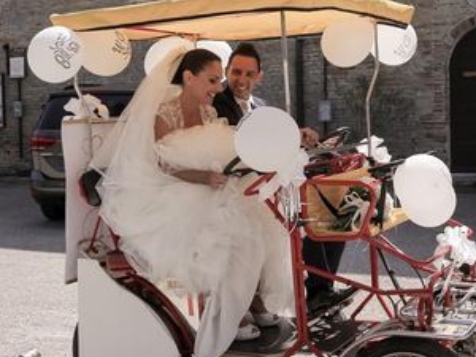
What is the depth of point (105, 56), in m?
4.160
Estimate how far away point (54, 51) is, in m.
3.812
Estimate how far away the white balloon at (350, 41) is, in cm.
443.0
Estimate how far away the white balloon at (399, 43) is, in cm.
442.2
